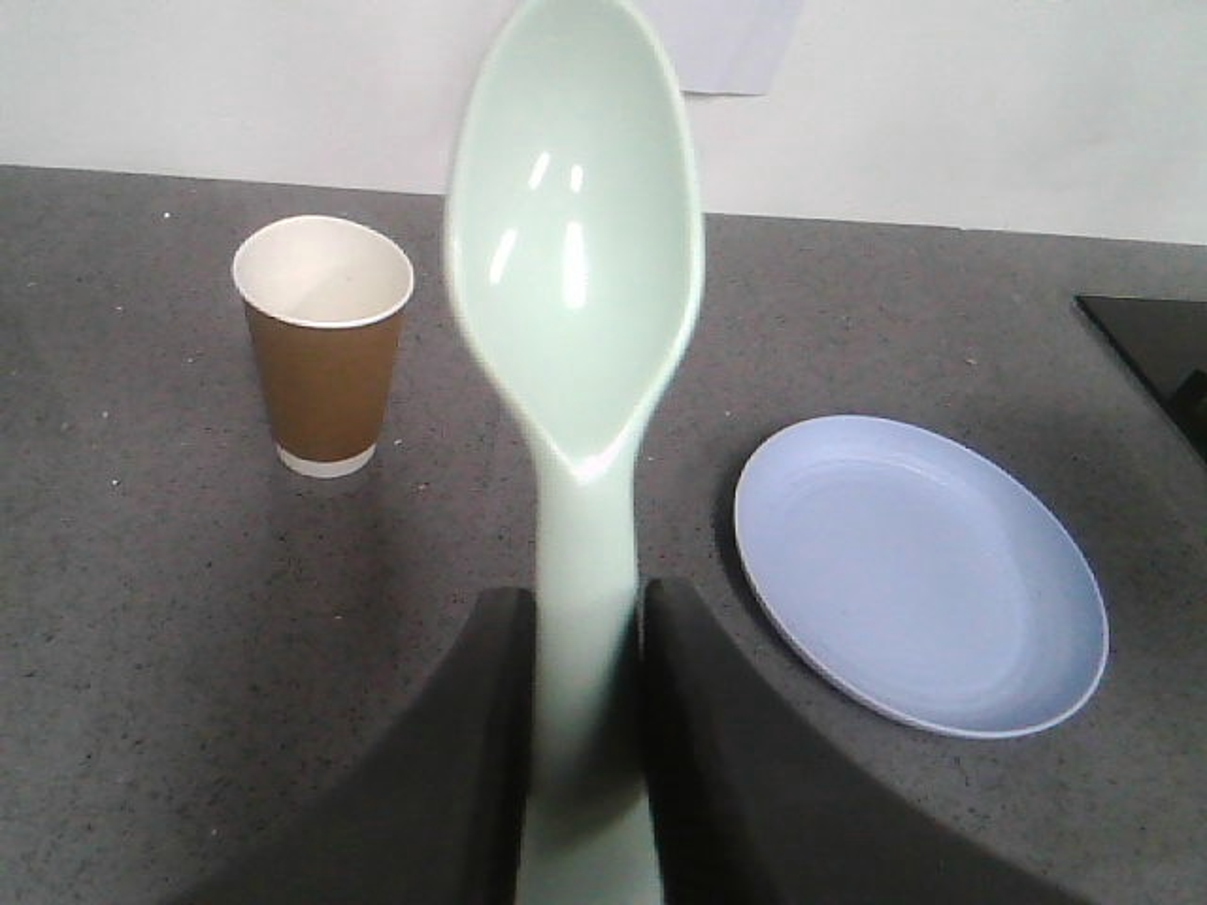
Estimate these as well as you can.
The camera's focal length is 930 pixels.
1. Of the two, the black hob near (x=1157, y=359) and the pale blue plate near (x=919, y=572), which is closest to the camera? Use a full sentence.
Of the black hob near (x=1157, y=359) and the pale blue plate near (x=919, y=572), the shallower in depth is the pale blue plate.
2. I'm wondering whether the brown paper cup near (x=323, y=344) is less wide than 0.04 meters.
no
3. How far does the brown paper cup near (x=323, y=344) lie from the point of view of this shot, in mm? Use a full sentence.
The range from the camera to the brown paper cup near (x=323, y=344) is 453 millimeters.
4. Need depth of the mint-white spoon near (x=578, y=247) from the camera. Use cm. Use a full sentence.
The mint-white spoon near (x=578, y=247) appears at a camera distance of 13 centimeters.
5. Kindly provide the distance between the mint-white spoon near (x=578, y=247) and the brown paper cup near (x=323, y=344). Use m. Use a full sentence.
The actual distance between the mint-white spoon near (x=578, y=247) and the brown paper cup near (x=323, y=344) is close to 0.34 meters.
